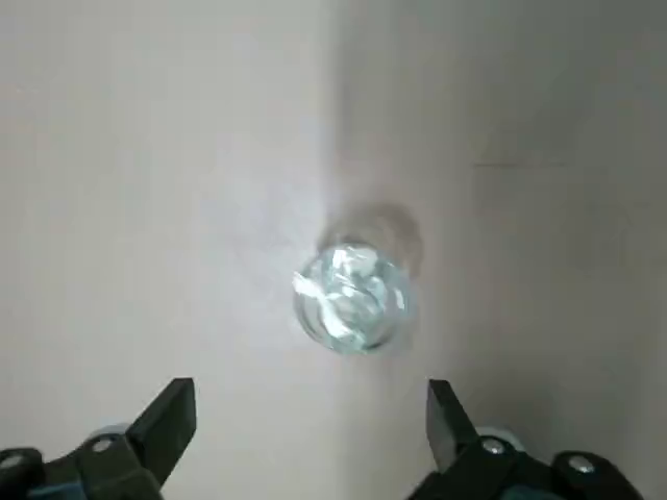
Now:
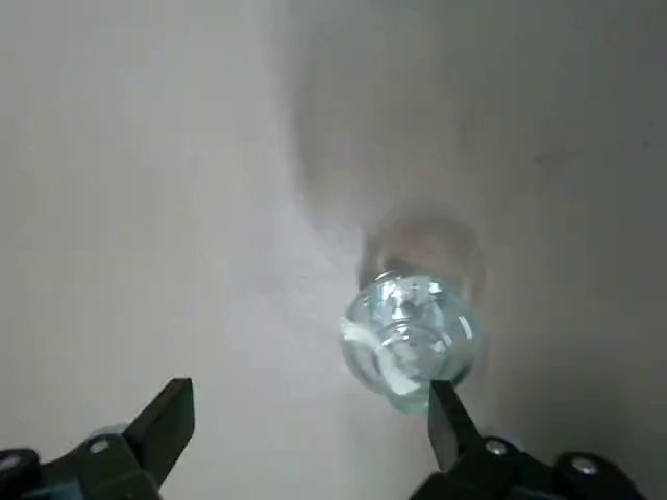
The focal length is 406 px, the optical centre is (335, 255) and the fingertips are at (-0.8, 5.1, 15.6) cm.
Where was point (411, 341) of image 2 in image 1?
[351, 299]
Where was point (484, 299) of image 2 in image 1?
[420, 277]
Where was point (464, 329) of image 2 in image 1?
[397, 299]
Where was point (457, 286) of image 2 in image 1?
[398, 264]
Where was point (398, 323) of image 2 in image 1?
[343, 284]
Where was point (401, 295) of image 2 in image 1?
[350, 263]
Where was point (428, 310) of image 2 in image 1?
[371, 279]
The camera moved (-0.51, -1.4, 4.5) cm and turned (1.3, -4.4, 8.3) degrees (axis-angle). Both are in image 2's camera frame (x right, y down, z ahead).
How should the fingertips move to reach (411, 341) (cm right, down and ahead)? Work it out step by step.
Match in image 1: (351, 299)
Lens distortion: small
With the camera's turn undone = (351, 299) rotated by (-1.3, 4.4, -8.3) degrees = (389, 304)
Parallax in y = 304 - 341 = -37 px
Pixels from centre = 304 - 255 = 49 px
Depth = (focal length × move down - pixels from centre × move ahead) / parallax = (406 × (-1.4) - 49 × 4.5) / (-37) = (-568.4 - 220.5) / (-37) = -788.9 / (-37) = 21.3 cm
Right of the camera = (x - centre x) × depth / focal length = (411 - 335) × 21.3 / 406 = 4.0 cm
Down from the camera = (y - centre y) × depth / focal length = (341 - 255) × 21.3 / 406 = 4.5 cm
From the fingertips = (right, down, depth) - fingertips = (4.0, 4.5, 21.3) - (-0.8, 5.1, 15.6) = (4.8, -0.6, 5.7) cm
Between the fingers? no
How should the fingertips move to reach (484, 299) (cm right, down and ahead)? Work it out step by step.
Match in image 1: (420, 277)
Lens distortion: small
With the camera's turn undone = (420, 277) rotated by (-1.3, 4.4, -8.3) degrees = (456, 272)
Parallax in x = 456 - 484 = -28 px
Pixels from centre = 456 - 335 = 121 px
Depth = (focal length × move right - pixels from centre × move ahead) / parallax = (406 × (-0.51) - 121 × 4.5) / (-28) = (-207.06 - 544.5) / (-28) = -751.56 / (-28) = 26.8 cm
Right of the camera = (x - centre x) × depth / focal length = (484 - 335) × 26.8 / 406 = 9.8 cm
Down from the camera = (y - centre y) × depth / focal length = (299 - 255) × 26.8 / 406 = 2.9 cm
From the fingertips = (right, down, depth) - fingertips = (9.8, 2.9, 26.8) - (-0.8, 5.1, 15.6) = (10.6, -2.2, 11.2) cm
Between the fingers? no
